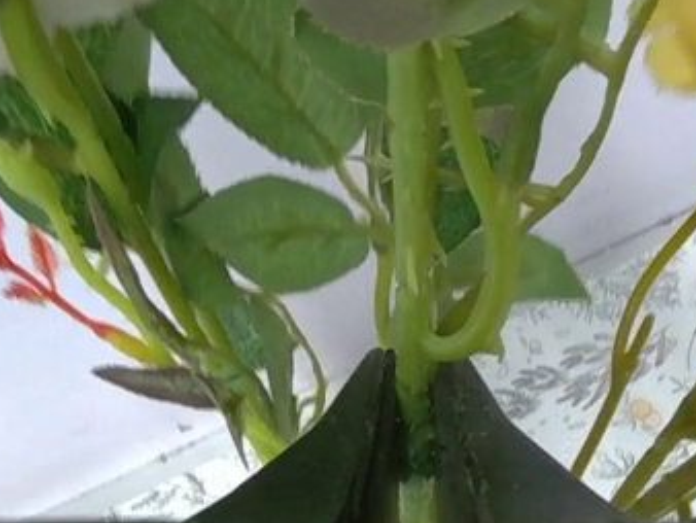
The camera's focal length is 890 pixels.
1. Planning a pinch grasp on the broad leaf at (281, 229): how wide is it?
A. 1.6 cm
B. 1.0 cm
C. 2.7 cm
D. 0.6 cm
C. 2.7 cm
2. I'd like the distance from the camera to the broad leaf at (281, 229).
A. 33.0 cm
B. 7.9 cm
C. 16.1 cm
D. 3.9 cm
C. 16.1 cm
